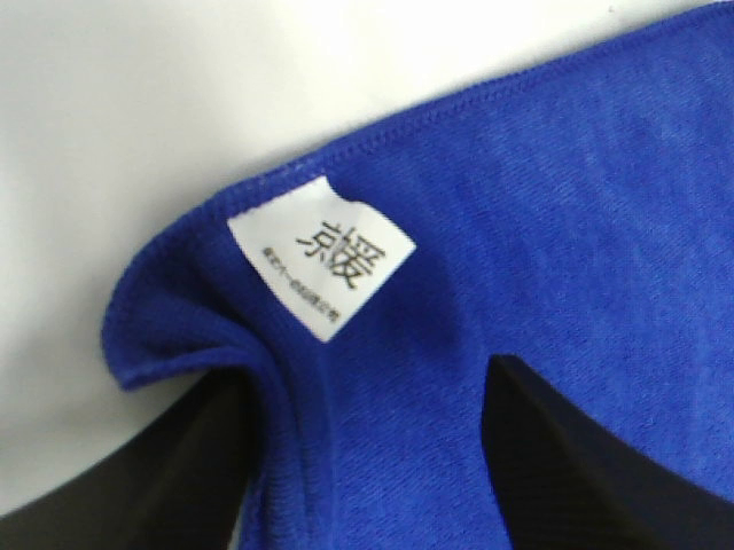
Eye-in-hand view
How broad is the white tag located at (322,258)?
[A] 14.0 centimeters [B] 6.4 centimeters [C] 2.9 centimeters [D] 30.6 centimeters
C
